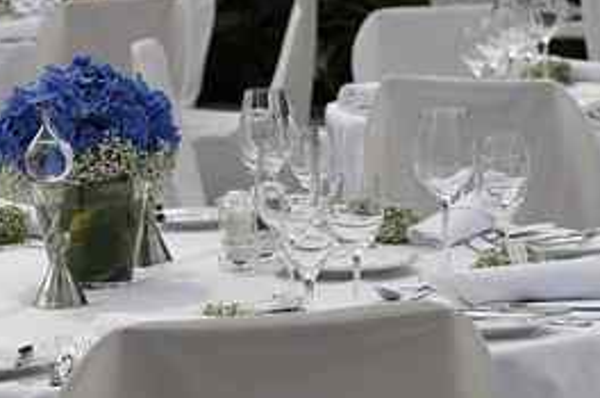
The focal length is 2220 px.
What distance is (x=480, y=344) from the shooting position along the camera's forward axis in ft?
8.00

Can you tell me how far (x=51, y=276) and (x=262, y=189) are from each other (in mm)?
340

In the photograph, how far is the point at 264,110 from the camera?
144 inches

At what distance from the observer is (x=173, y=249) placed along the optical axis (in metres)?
3.70

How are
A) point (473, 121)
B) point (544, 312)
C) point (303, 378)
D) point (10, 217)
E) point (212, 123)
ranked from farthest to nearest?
1. point (212, 123)
2. point (473, 121)
3. point (10, 217)
4. point (544, 312)
5. point (303, 378)

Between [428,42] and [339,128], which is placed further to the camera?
[428,42]

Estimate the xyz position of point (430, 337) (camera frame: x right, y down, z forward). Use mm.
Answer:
(139, 148, 2381)

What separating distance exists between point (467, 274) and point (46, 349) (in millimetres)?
632

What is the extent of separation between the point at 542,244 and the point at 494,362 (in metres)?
0.69

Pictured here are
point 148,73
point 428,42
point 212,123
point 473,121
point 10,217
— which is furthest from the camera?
point 212,123

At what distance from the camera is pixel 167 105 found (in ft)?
11.3

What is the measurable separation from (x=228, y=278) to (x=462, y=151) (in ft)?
1.33

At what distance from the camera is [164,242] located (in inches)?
146

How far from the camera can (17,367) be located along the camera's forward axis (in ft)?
9.13

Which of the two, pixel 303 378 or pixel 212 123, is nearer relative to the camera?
pixel 303 378

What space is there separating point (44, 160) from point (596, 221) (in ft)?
5.47

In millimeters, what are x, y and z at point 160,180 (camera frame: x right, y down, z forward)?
(-215, -28, 3420)

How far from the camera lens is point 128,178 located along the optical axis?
11.0 feet

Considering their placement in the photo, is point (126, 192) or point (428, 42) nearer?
point (126, 192)

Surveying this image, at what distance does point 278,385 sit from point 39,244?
4.75ft

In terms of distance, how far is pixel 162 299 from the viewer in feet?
10.7

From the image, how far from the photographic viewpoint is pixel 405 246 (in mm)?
3633

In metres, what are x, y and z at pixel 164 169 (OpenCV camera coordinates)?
(-0.21, -0.05, 3.41)
